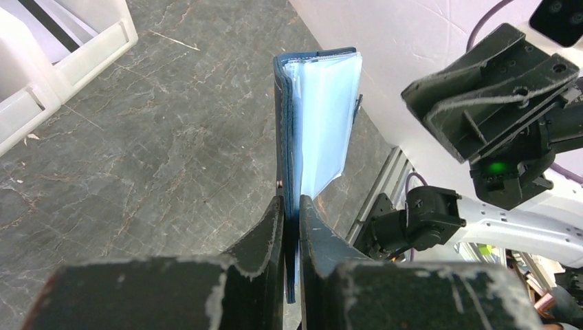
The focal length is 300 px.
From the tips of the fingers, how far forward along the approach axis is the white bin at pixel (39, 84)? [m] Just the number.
0.118
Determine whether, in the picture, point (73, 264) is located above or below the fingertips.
below
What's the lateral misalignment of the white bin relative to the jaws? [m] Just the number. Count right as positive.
-0.200
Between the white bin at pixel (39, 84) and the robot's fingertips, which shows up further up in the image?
the white bin at pixel (39, 84)
